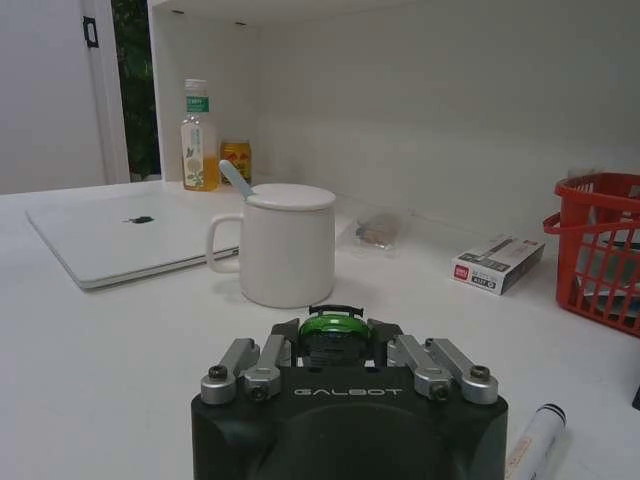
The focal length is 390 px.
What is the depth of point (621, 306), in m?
0.335
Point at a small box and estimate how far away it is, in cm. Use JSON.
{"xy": [496, 266], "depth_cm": 41.1}
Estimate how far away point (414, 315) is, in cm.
35.2
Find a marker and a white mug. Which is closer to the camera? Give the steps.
Marker: at (530, 440), depth ≈ 20.6 cm
White mug: at (287, 246), depth ≈ 33.2 cm
Compare the depths: 20.6 < 33.2
Closer to the camera: marker
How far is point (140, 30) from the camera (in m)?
2.191
